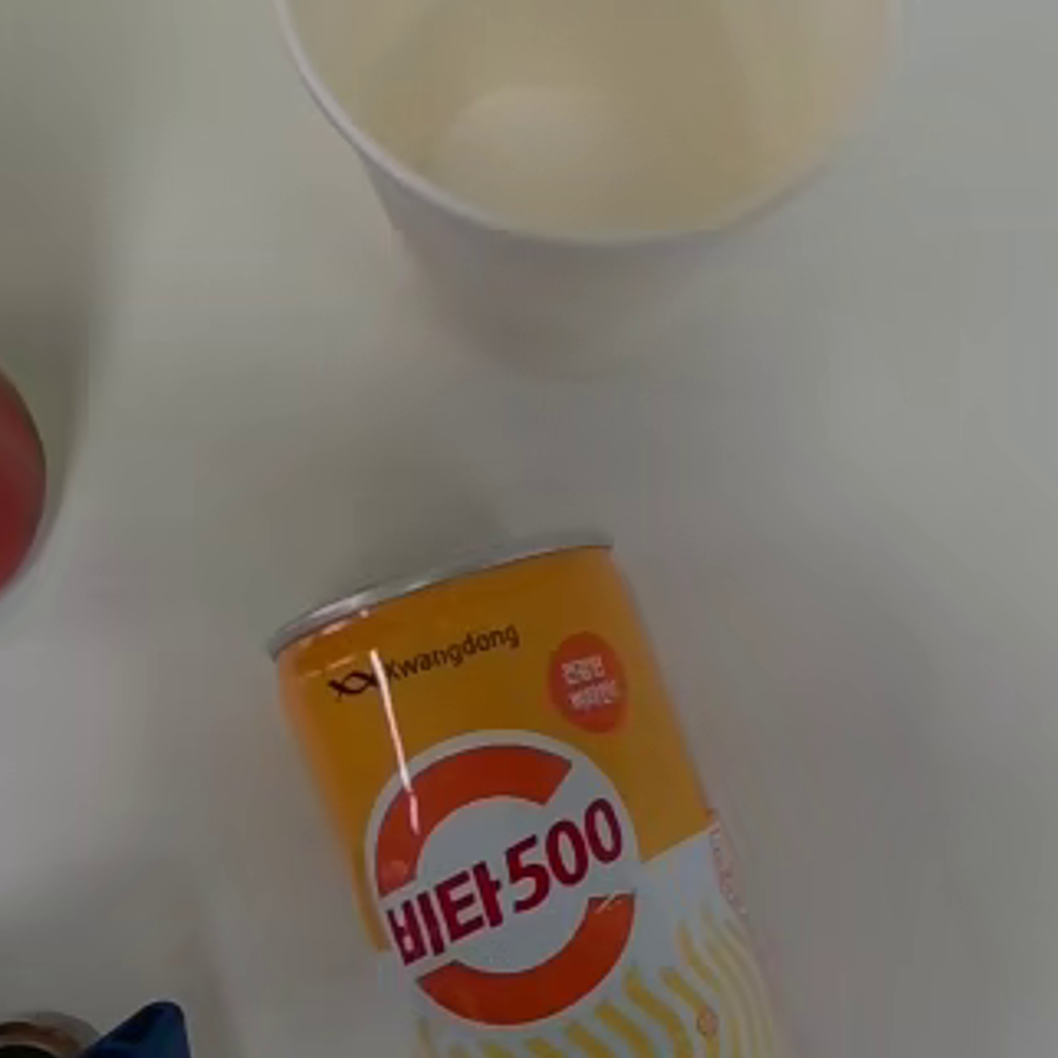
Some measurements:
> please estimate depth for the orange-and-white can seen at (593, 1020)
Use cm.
Roughly 16 cm
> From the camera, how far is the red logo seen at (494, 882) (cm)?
Roughly 16 cm
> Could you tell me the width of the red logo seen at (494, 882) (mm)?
Roughly 33 mm
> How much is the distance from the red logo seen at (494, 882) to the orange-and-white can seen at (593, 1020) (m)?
Roughly 0.02 m
